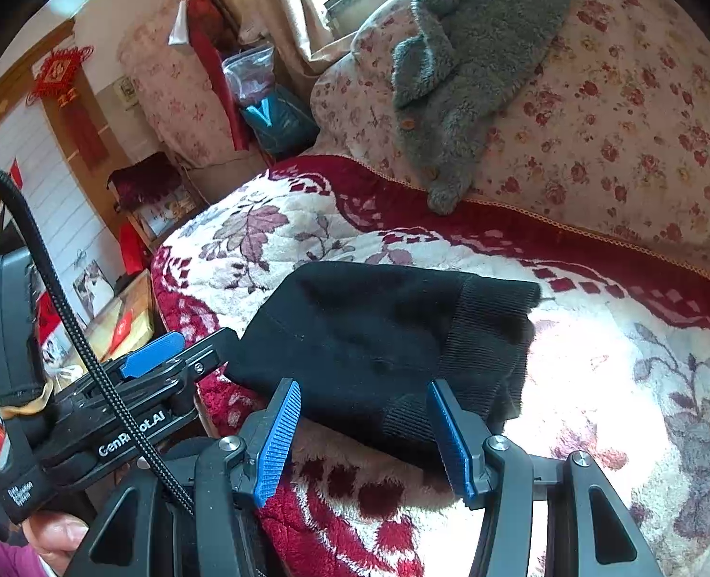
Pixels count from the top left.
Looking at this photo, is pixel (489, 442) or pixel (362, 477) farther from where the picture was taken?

Pixel (362, 477)

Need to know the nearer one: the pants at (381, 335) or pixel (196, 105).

The pants at (381, 335)

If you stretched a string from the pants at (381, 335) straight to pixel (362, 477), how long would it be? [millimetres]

~107 mm

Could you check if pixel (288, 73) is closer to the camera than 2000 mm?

Yes

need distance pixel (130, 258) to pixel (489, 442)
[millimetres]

~1651 mm

